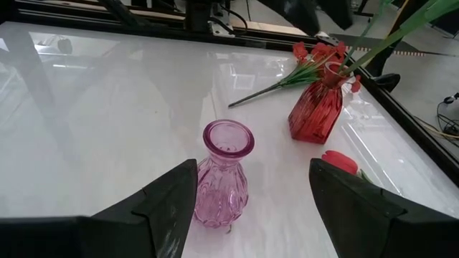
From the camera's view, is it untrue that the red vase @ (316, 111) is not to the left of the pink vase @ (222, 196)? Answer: no
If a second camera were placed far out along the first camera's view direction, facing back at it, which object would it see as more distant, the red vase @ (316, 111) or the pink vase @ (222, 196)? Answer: the pink vase
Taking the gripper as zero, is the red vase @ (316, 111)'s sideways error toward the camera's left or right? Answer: right
